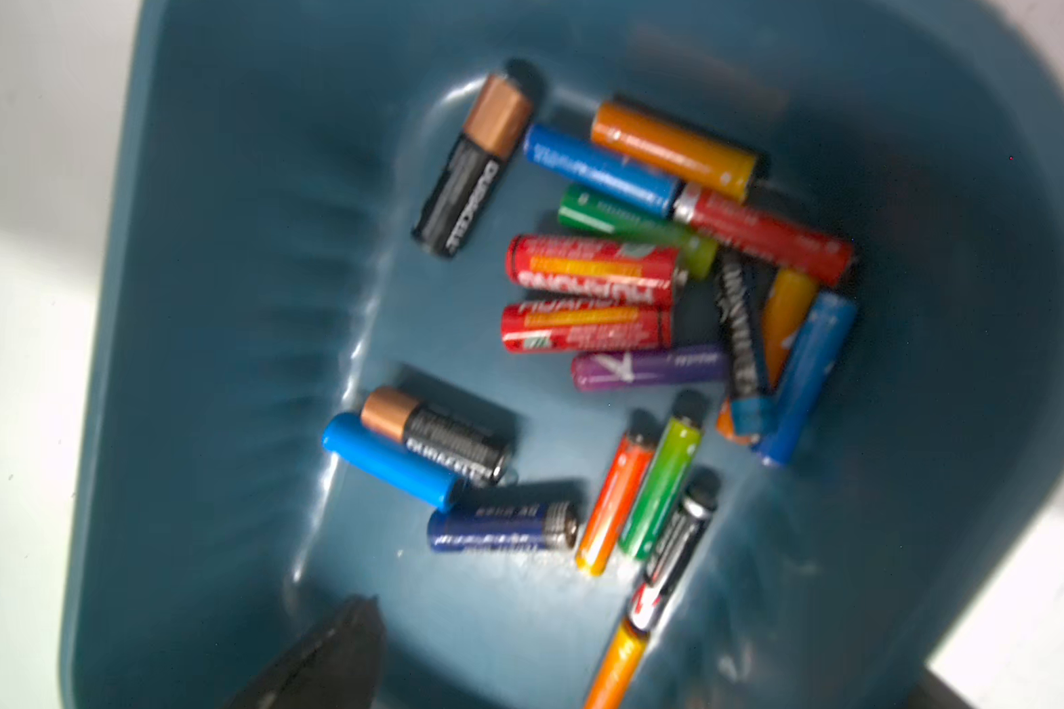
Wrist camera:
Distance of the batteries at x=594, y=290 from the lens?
12.5 centimeters, roughly.

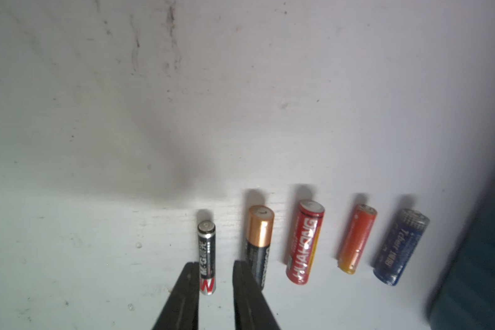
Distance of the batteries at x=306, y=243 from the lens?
11.7 centimeters, roughly.

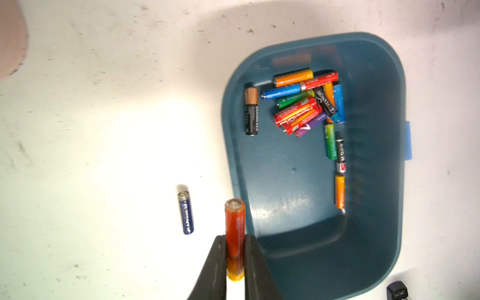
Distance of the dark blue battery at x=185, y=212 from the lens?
19.7 centimeters, roughly.

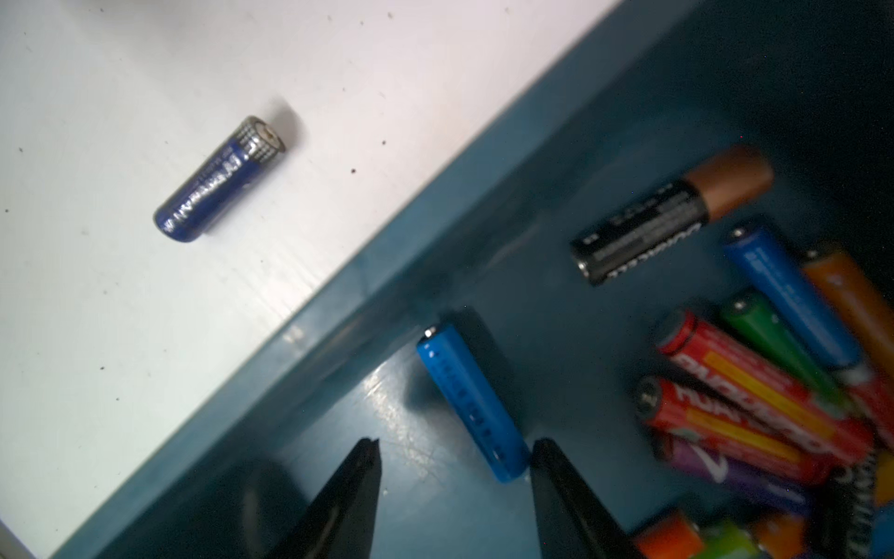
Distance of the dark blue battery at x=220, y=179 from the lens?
9.9 centimeters, roughly.

